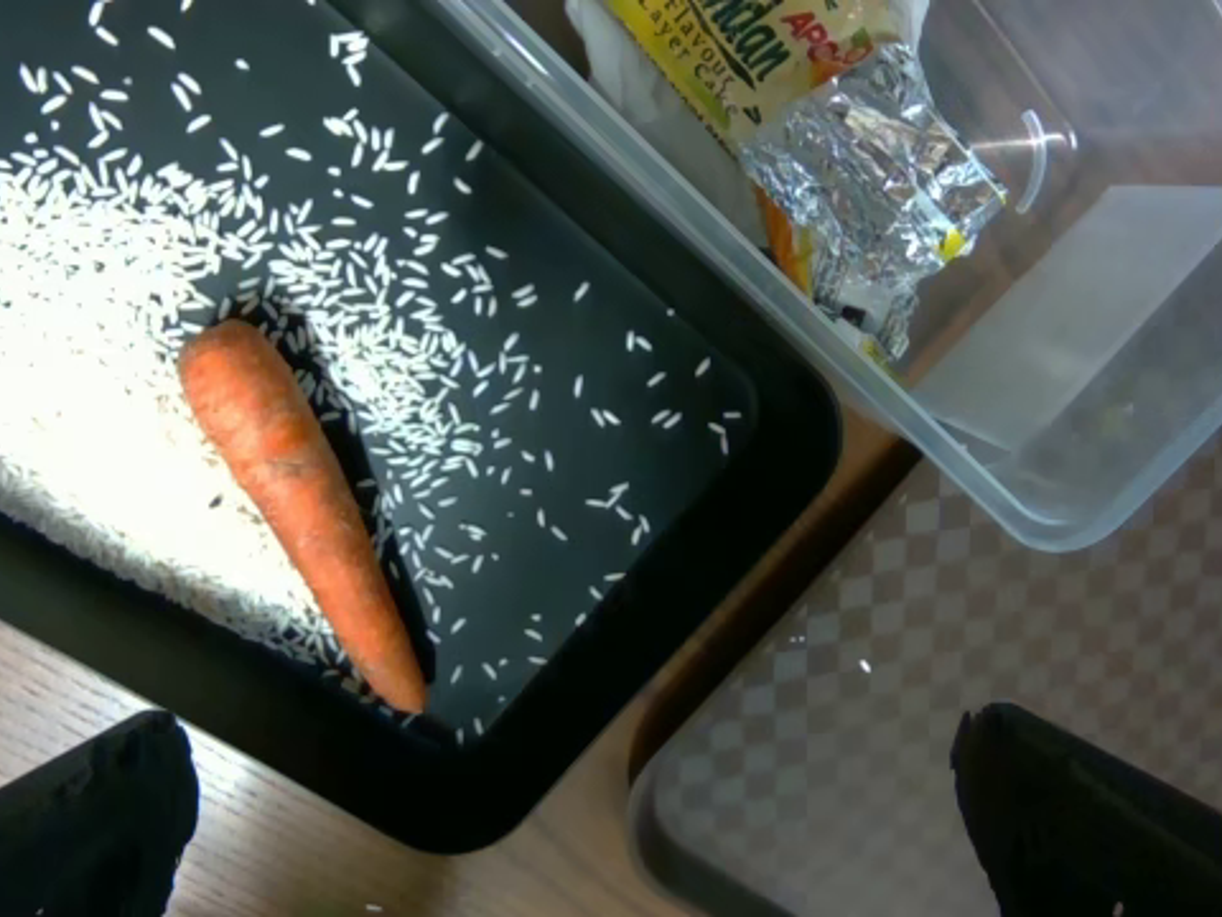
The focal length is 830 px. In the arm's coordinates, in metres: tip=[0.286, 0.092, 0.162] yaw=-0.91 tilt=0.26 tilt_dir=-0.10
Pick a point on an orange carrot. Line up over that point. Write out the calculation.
Orange carrot: at (296, 513)
Where the gripper would land: (468, 424)
Error right in the image ≈ -0.050 m
Error up in the image ≈ -0.019 m
Image right, in the arm's axes = (cos(yaw), sin(yaw)) = (cos(-0.91), sin(-0.91)) = (0.614, -0.790)
Image up, in the arm's axes = (-sin(yaw), cos(yaw)) = (0.790, 0.614)
Move = error right * image right + error up * image up = -0.050 * (0.614, -0.790) + (-0.019) * (0.790, 0.614) = (-0.046, 0.028) m
Target = tip + move = (0.286, 0.092) + (-0.046, 0.028) = (0.240, 0.120) m
Distance to move = sqrt((-0.046)^2 + 0.028^2) = 0.054 m
Already lined up (within 0.02 m)? 0.054 >= 0.02, so no
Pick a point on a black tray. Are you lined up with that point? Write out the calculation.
Black tray: at (589, 714)
Where the gripper would land: (468, 424)
Error right in the image ≈ 0.036 m
Error up in the image ≈ -0.095 m
Image right, in the arm's axes = (cos(yaw), sin(yaw)) = (cos(-0.91), sin(-0.91)) = (0.614, -0.790)
Image up, in the arm's axes = (-sin(yaw), cos(yaw)) = (0.790, 0.614)
Move = error right * image right + error up * image up = 0.036 * (0.614, -0.790) + (-0.095) * (0.790, 0.614) = (-0.053, -0.087) m
Target = tip + move = (0.286, 0.092) + (-0.053, -0.087) = (0.233, 0.005) m
Distance to move = sqrt((-0.053)^2 + (-0.087)^2) = 0.102 m
Lined up (within 0.02 m)? 0.102 >= 0.02, so no
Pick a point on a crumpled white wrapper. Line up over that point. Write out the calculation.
Crumpled white wrapper: at (818, 128)
Where the gripper would land: (468, 424)
Error right in the image ≈ 0.091 m
Error up in the image ≈ 0.085 m
Image right, in the arm's axes = (cos(yaw), sin(yaw)) = (cos(-0.91), sin(-0.91)) = (0.614, -0.790)
Image up, in the arm's axes = (-sin(yaw), cos(yaw)) = (0.790, 0.614)
Move = error right * image right + error up * image up = 0.091 * (0.614, -0.790) + 0.085 * (0.790, 0.614) = (0.123, -0.020) m
Target = tip + move = (0.286, 0.092) + (0.123, -0.020) = (0.409, 0.072) m
Distance to move = sqrt(0.123^2 + (-0.020)^2) = 0.125 m
Already lined up (within 0.02 m)? 0.125 >= 0.02, so no
